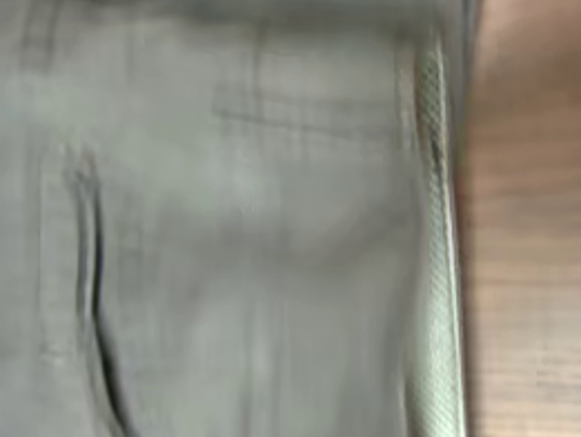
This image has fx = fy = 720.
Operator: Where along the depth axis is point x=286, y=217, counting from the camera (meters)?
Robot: 0.226 meters.
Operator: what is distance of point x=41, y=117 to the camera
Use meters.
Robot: 0.245 meters.
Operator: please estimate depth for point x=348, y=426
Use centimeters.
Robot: 24.5 centimeters.
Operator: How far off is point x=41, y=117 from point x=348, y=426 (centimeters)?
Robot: 14.8 centimeters.
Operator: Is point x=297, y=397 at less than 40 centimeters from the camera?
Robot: Yes.
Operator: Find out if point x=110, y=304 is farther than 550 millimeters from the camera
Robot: No.
